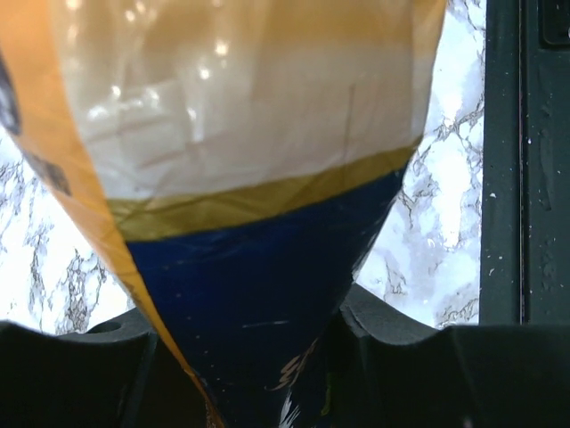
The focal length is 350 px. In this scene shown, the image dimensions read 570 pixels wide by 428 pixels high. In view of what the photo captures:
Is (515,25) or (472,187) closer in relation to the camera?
(472,187)

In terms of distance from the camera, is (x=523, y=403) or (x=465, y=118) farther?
(x=465, y=118)

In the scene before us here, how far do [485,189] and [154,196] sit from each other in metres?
0.346

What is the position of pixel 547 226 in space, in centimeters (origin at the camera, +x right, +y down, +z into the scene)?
(22.8, 0.8, 30.3)

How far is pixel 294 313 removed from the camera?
0.209 ft

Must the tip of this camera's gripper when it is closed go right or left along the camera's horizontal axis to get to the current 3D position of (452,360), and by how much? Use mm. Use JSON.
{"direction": "right", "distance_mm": 23}

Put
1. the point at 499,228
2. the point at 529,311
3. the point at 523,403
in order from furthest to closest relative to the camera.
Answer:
1. the point at 499,228
2. the point at 529,311
3. the point at 523,403

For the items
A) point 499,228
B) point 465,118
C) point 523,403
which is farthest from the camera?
point 465,118

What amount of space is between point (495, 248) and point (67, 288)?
0.439 meters

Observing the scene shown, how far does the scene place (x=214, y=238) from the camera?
0.171 ft

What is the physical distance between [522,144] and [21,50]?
0.387 m

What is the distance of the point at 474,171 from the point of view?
324 millimetres

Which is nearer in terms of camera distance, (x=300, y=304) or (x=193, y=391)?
(x=300, y=304)

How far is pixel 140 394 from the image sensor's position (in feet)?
0.204

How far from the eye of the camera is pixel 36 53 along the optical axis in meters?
0.042

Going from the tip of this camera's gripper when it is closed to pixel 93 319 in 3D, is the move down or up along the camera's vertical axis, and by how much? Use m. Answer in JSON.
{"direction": "down", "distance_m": 0.089}

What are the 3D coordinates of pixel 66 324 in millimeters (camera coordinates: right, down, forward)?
(-238, 114, 372)

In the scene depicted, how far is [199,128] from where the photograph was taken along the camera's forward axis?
44 millimetres

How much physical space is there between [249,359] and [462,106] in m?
0.351

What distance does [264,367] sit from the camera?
73mm

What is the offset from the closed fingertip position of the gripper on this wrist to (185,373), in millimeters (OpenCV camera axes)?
(-18, 19, -65)

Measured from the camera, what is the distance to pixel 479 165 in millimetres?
324

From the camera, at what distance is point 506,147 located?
1.085 ft

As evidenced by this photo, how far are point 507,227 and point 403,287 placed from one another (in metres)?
0.109

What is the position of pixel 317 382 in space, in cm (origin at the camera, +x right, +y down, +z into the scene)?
(0.8, 4.5, 9.5)

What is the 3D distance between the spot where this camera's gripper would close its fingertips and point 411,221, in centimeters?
21.5

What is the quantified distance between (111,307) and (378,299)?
1.149ft
